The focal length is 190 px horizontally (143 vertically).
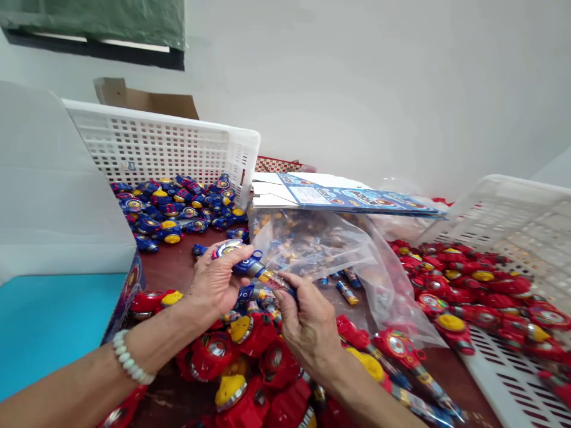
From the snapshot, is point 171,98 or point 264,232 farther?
point 171,98

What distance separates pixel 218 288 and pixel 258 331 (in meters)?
0.118

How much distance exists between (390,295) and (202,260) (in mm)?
413

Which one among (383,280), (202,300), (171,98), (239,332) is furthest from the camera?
(171,98)

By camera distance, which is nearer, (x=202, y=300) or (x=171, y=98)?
(x=202, y=300)

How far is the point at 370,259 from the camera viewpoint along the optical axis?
1.391 ft

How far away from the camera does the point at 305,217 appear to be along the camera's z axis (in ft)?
2.211

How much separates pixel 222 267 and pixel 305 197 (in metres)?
0.391

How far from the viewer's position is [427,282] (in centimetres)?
54.5

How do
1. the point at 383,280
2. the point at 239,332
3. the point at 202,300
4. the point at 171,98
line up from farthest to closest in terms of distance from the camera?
1. the point at 171,98
2. the point at 383,280
3. the point at 239,332
4. the point at 202,300

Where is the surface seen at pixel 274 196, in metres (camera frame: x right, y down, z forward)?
(-0.033, -0.067, 0.539)

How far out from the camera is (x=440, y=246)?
654mm

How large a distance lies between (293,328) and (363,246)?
307 millimetres

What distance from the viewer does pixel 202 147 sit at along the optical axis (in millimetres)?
652

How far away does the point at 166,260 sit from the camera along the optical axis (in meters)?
0.462

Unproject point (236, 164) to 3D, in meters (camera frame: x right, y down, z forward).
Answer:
(-0.185, -0.248, 0.688)

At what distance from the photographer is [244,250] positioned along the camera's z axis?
259 mm

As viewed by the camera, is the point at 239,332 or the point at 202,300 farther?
the point at 239,332

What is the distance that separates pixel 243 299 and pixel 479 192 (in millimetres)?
723

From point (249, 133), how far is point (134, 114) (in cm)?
30.5

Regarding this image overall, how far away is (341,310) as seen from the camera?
45.3 cm

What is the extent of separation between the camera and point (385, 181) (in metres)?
1.089

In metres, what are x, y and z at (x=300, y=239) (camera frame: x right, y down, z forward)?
(0.043, 0.099, 0.559)
